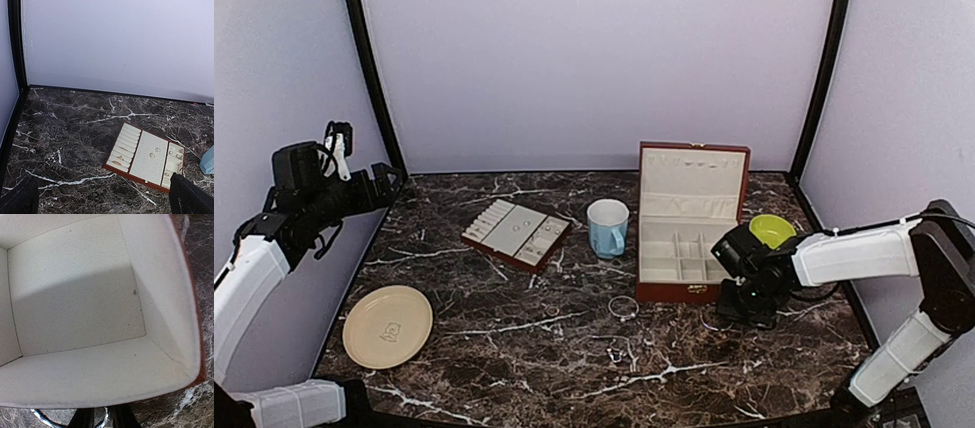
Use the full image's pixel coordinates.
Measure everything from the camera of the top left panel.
> Which way is the slotted tray @ <135, 179> from the fingertips, left or right, and how far?
0.081 m right
> what depth is the slotted tray @ <135, 179> at
0.356 m
